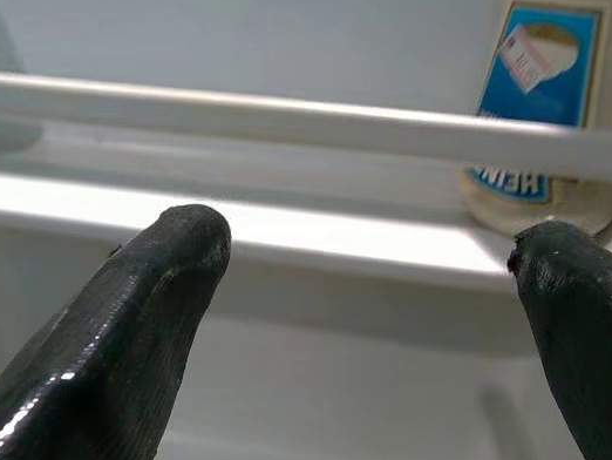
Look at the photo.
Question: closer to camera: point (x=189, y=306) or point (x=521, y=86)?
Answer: Point (x=189, y=306) is closest.

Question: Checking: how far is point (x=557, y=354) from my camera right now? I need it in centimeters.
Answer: I'd say 8.1 centimeters.

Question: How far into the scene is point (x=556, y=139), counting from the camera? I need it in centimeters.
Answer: Maybe 13.0 centimeters.

